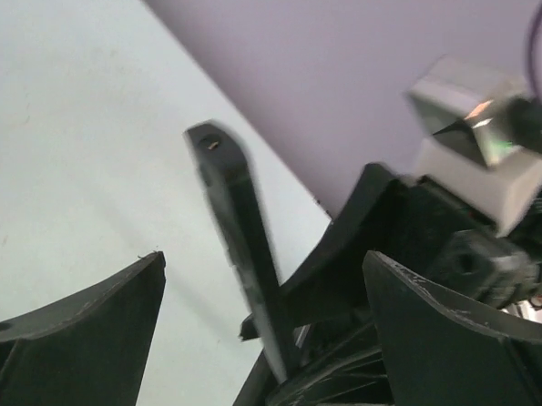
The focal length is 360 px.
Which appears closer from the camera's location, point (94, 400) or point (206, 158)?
point (94, 400)

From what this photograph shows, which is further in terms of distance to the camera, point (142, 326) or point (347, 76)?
point (347, 76)

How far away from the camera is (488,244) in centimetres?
14.7

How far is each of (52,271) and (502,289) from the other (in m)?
0.370

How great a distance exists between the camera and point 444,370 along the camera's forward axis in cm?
8.3

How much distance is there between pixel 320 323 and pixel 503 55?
570 mm

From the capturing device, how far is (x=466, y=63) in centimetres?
15.4

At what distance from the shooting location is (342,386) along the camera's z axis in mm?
179

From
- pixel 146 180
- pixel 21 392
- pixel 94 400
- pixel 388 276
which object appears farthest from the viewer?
pixel 146 180

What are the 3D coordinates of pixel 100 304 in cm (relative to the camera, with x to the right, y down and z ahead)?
(-4.7, 2.8, 9.7)

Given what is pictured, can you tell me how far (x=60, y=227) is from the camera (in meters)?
0.373

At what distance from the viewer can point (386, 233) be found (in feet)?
0.657

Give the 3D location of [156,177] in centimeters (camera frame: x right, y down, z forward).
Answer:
(-16.2, -3.7, 50.0)

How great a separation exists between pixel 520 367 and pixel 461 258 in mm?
98

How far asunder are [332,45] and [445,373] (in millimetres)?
659

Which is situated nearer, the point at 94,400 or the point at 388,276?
the point at 94,400

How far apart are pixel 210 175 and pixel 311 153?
652 mm

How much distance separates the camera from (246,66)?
732 mm

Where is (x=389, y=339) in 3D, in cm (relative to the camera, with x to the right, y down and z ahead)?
(3.9, 4.4, 11.5)

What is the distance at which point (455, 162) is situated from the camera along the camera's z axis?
0.569 feet

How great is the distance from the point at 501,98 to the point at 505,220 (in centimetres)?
5.8

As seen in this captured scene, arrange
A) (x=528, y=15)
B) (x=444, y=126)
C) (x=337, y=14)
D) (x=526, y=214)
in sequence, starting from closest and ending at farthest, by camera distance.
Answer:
(x=444, y=126) < (x=526, y=214) < (x=528, y=15) < (x=337, y=14)

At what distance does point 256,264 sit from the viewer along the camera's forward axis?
0.139 m
